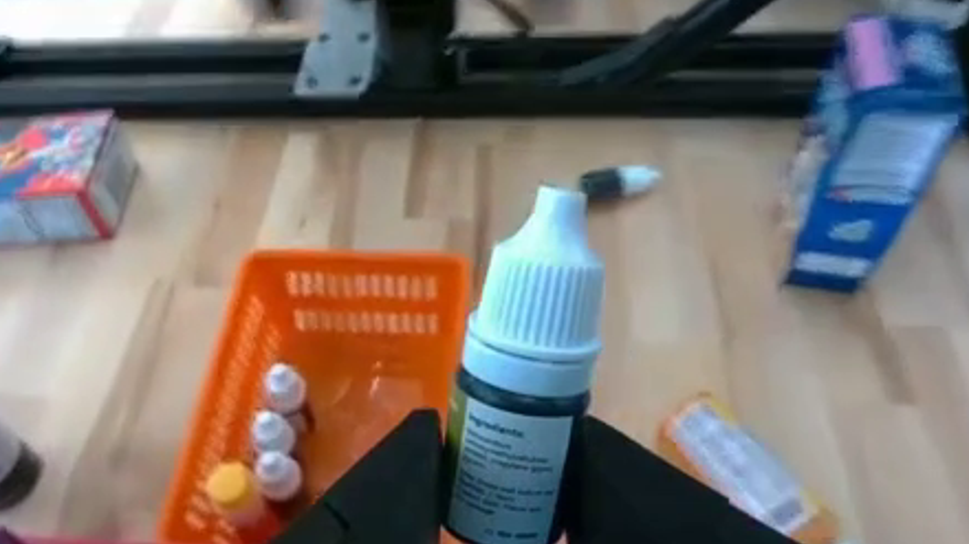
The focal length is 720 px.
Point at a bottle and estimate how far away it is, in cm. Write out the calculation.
Location: (520, 399)
Opposite edges: (464, 356), (589, 383)
Size in pixels = √((589 − 464)² + (383 − 356)²) = 128 px
Real size ≈ 1.6 cm
Depth = focal length × real size / size in pixels = 720 × 1.6 / 128 = 9.0 cm
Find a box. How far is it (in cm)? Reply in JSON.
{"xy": [12, 179], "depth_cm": 42.0}
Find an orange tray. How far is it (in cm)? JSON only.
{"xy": [349, 313], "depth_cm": 37.1}
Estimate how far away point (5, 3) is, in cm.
61.7
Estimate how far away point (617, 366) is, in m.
0.370
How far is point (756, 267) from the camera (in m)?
0.403
